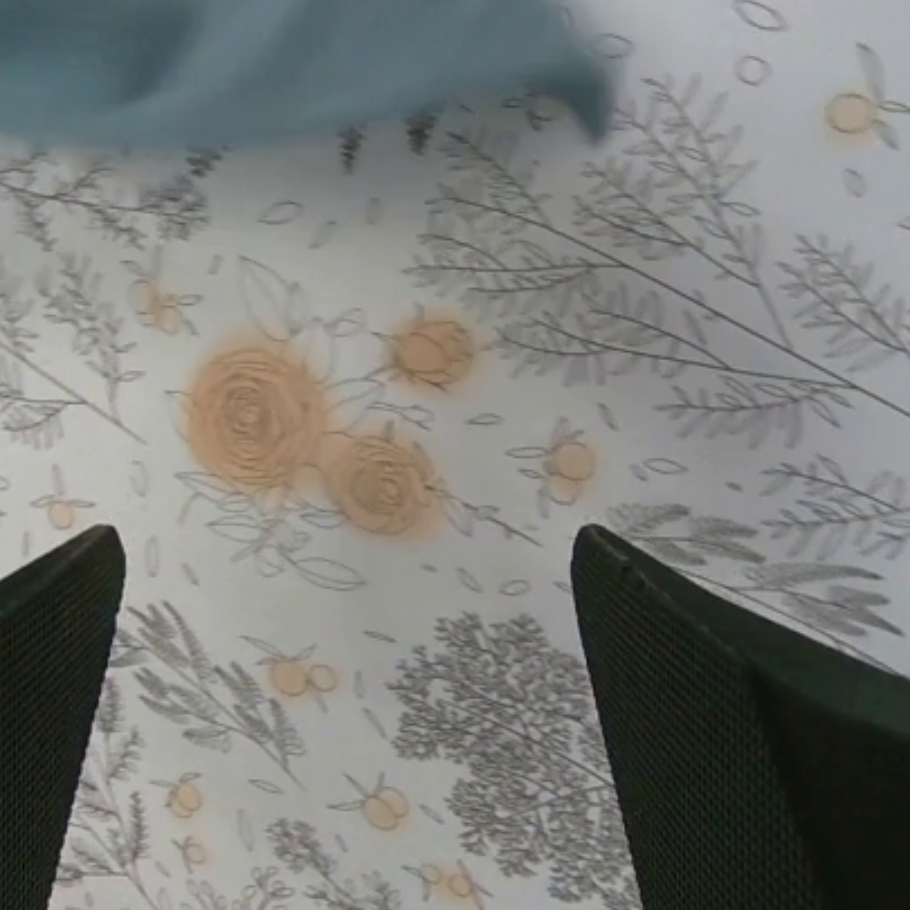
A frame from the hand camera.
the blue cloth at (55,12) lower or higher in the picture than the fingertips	higher
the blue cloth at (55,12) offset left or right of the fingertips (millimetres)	left: 81
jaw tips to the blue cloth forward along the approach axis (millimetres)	161
